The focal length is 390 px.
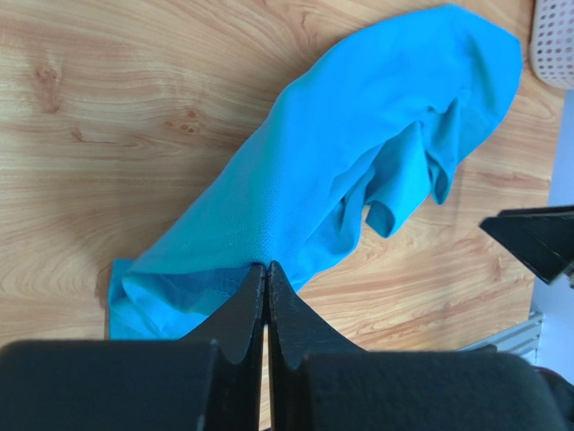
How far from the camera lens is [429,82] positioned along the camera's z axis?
1.273 feet

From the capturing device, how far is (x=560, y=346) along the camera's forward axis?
2.434 ft

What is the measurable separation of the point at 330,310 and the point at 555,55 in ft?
1.57

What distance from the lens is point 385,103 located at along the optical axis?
0.36 meters

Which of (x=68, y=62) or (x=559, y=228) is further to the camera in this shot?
(x=559, y=228)

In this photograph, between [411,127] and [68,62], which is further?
[411,127]

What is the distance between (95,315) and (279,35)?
25.2 cm

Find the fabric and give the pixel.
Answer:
(267, 267)

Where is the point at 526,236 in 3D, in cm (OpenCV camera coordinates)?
(22.0, 2.0, 36.6)

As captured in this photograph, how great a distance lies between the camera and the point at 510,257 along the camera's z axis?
65.0 centimetres

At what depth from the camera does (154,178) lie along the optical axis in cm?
26.5

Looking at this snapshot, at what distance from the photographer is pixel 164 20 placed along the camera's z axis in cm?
25.5

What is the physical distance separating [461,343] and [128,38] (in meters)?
0.58

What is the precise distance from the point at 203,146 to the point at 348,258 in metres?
0.20

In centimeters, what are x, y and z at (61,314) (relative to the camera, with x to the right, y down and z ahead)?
(-14.5, 6.3, 23.9)

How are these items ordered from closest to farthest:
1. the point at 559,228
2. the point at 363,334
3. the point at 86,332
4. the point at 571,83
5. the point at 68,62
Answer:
the point at 68,62 → the point at 86,332 → the point at 559,228 → the point at 363,334 → the point at 571,83

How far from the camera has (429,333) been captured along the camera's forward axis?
0.52 meters

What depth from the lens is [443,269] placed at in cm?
52.3
